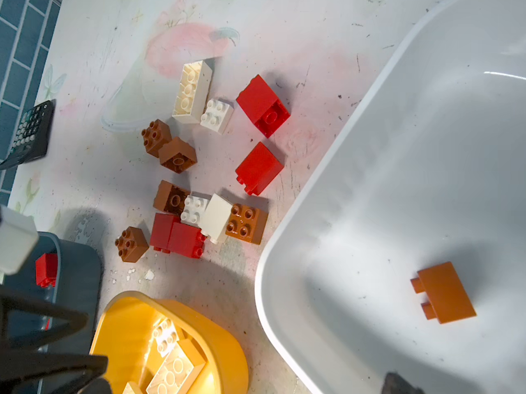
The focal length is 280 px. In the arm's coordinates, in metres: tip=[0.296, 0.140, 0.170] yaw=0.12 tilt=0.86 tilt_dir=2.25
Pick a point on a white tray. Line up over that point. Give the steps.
White tray: at (474, 170)
Spot straight below the gripper: (340, 337)
Offset right in the picture ≈ 0.102 m
Offset up in the picture ≈ 0.113 m
Picture right, in the arm's axes = (cos(yaw), sin(yaw)) = (cos(0.12), sin(0.12)) = (0.993, 0.120)
Picture up, in the arm's axes = (-sin(yaw), cos(yaw)) = (-0.120, 0.993)
Move = offset right × picture right + offset up × picture up = 0.102 × (0.993, 0.120) + 0.113 × (-0.120, 0.993) = (0.088, 0.124) m
New position = tip + move = (0.296, 0.140) + (0.088, 0.124) = (0.384, 0.264) m
Distance to move = √(0.088² + 0.124²) = 0.152 m
Already lined up (within 0.02 m)? 0.152 ≥ 0.02, so no
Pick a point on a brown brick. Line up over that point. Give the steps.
Brown brick: at (178, 154)
Spot straight below the gripper: (340, 337)
Offset right in the picture ≈ -0.166 m
Offset up in the picture ≈ 0.188 m
Picture right, in the arm's axes = (cos(yaw), sin(yaw)) = (cos(0.12), sin(0.12)) = (0.993, 0.120)
Picture up, in the arm's axes = (-sin(yaw), cos(yaw)) = (-0.120, 0.993)
Move = offset right × picture right + offset up × picture up = -0.166 × (0.993, 0.120) + 0.188 × (-0.120, 0.993) = (-0.187, 0.167) m
New position = tip + move = (0.296, 0.140) + (-0.187, 0.167) = (0.109, 0.307) m
Distance to move = √((-0.187)² + 0.167²) = 0.251 m
Already lined up (within 0.02 m)? 0.251 ≥ 0.02, so no
